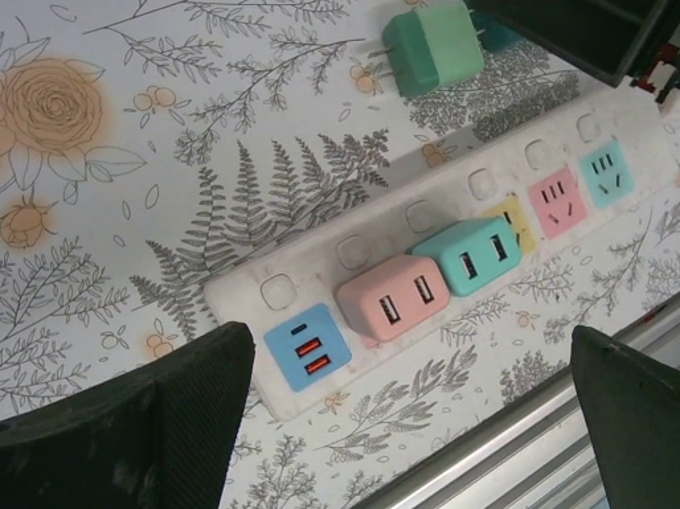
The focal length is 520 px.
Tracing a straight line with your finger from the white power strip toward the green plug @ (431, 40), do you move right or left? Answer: right
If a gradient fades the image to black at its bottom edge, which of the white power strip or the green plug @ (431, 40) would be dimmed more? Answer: the white power strip
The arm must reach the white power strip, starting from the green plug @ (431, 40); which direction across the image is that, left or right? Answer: left
